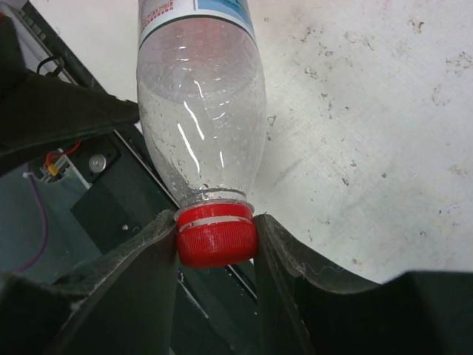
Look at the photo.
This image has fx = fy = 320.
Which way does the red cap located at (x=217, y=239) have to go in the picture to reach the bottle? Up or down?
up
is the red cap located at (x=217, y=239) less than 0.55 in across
No
